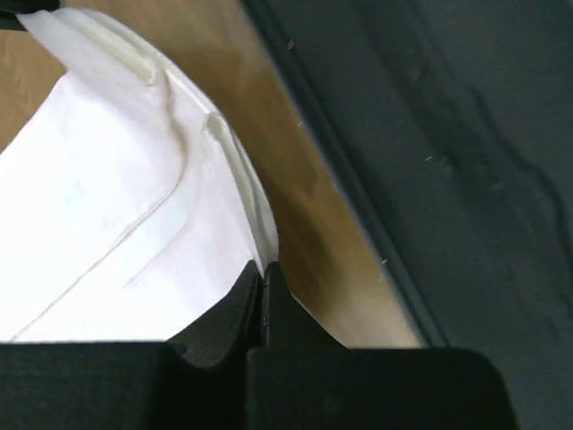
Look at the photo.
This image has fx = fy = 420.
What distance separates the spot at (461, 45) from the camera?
20.9 centimetres
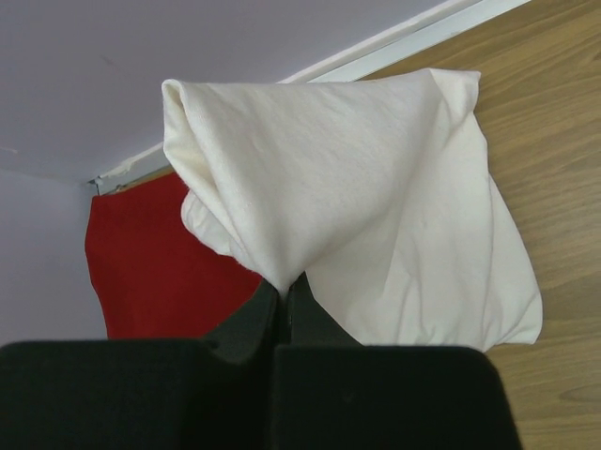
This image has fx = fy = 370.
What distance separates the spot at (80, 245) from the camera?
46.7 centimetres
